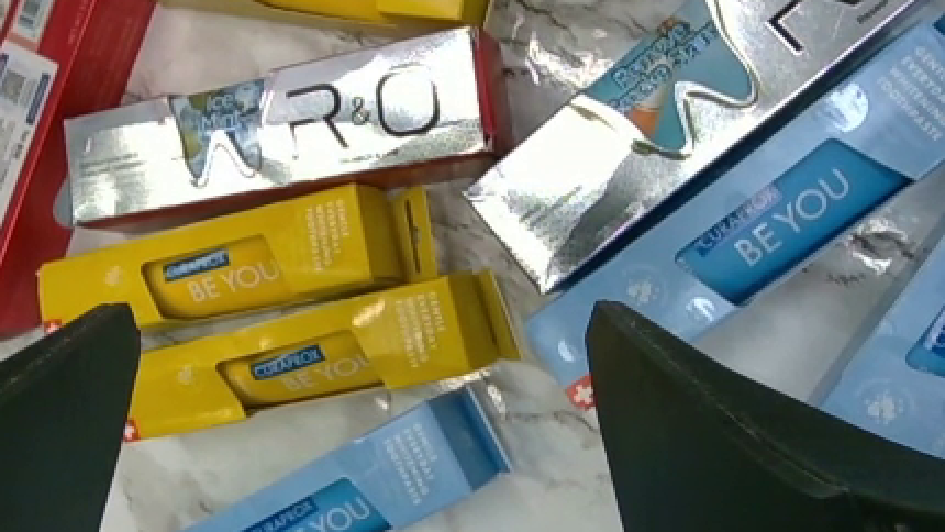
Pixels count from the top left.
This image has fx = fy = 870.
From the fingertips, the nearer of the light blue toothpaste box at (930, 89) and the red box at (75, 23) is the light blue toothpaste box.
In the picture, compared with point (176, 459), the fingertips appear higher.
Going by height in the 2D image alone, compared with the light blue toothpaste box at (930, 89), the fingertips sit lower.
